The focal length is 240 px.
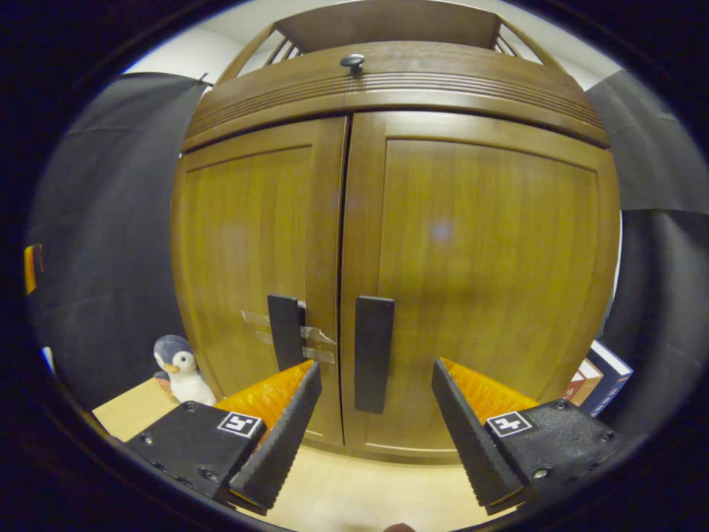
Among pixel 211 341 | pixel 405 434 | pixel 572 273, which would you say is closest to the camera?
pixel 572 273

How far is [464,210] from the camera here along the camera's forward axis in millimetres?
175

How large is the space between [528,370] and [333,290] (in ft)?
0.77

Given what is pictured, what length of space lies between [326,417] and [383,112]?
1.383ft

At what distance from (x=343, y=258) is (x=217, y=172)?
0.20m

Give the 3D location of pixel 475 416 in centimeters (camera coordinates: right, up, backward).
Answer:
(4.9, -7.3, -7.2)

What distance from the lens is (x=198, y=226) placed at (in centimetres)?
25.3

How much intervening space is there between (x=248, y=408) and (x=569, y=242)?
0.889ft

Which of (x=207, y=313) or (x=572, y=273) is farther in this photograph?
(x=207, y=313)

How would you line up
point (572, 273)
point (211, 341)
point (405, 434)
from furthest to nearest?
point (211, 341), point (405, 434), point (572, 273)

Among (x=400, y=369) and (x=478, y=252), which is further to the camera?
(x=400, y=369)

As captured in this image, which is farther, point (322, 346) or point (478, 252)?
point (322, 346)

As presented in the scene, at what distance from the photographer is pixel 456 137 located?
162 millimetres

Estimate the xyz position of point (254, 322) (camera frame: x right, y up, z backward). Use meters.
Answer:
(-0.122, -0.076, -0.262)

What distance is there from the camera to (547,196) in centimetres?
14.7

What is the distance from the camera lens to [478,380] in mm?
104

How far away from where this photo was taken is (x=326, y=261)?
0.22 m

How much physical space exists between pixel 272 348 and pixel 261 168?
0.763ft

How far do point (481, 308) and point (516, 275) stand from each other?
0.151ft

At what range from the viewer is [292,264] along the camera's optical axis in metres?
0.23

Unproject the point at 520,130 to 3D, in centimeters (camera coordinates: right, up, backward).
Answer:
(14.5, 14.2, -14.1)

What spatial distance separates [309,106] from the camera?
0.19 m

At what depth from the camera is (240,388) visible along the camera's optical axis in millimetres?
319
